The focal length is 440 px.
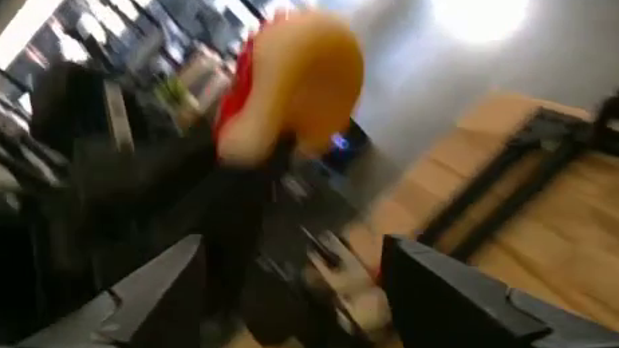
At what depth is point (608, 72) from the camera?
5.212 ft

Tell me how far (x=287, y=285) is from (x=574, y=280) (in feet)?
0.911

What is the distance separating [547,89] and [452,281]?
73.66 inches

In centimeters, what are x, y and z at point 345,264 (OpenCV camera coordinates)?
(4.7, 12.5, 60.7)

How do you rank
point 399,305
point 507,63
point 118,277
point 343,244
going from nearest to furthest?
point 399,305
point 118,277
point 343,244
point 507,63

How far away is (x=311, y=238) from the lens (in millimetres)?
672

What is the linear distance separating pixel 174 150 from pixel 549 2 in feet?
7.477

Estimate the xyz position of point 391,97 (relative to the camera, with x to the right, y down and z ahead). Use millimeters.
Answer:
(421, -401, 2345)

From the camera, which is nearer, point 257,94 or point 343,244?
point 257,94

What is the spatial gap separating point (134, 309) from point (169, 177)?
9.7 cm

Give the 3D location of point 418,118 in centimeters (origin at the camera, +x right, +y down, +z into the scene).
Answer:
(49.7, -25.6, 208.9)

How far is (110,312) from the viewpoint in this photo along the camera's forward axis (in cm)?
6.2

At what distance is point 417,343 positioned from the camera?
0.091 metres

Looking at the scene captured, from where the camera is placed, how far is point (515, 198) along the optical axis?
52.2 cm

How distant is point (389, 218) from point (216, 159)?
1.666ft

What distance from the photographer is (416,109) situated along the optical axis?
2.148 meters

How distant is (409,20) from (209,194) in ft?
9.148

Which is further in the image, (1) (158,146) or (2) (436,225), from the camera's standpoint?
(2) (436,225)

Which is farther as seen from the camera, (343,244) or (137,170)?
(343,244)

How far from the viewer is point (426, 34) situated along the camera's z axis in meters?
2.507

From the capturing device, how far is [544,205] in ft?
1.665

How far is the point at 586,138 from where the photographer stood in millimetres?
506

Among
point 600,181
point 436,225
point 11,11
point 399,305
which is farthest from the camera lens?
point 11,11
